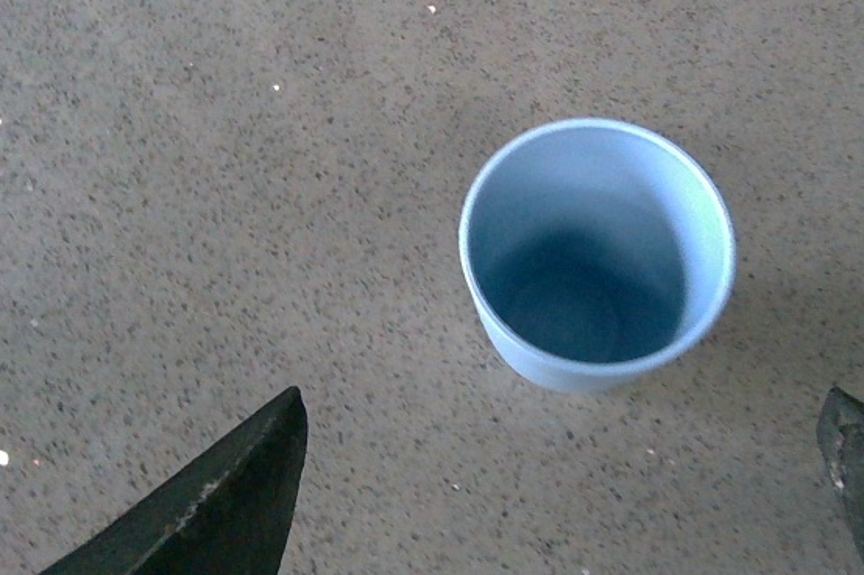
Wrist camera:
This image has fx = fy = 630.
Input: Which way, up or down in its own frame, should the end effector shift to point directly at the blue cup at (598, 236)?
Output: down
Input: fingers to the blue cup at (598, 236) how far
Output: 6.2 in
